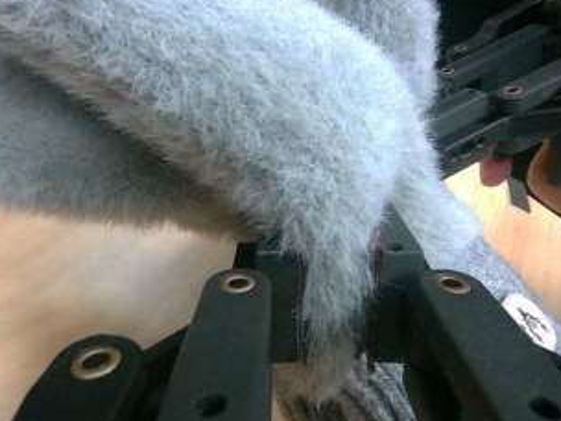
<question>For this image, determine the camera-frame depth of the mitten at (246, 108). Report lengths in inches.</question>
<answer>3.1 inches.</answer>
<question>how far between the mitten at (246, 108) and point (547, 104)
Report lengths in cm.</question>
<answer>It's about 11.3 centimeters.</answer>
